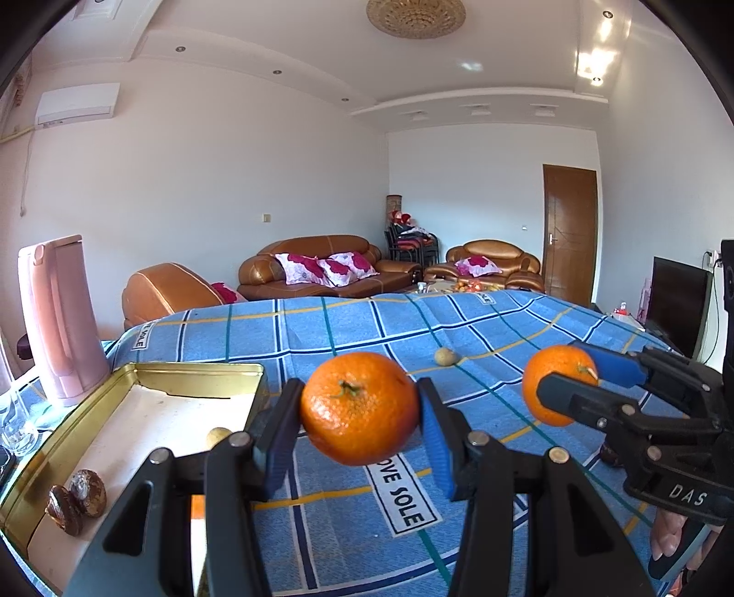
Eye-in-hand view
Question: Find an orange mandarin. Give the pixel, then the depth in m.
Answer: (359,413), 0.09 m

Question: Please tell me the depth of the point at (208,302) as seen from the camera. I need it in m. Just the number.
Answer: 1.14

Question: Tell me how far into the scene the gold tin tray near (193,373) sits, measured from the camera. I need it in m. Just the number.
Answer: 0.27

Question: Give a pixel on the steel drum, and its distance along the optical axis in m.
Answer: not in the image

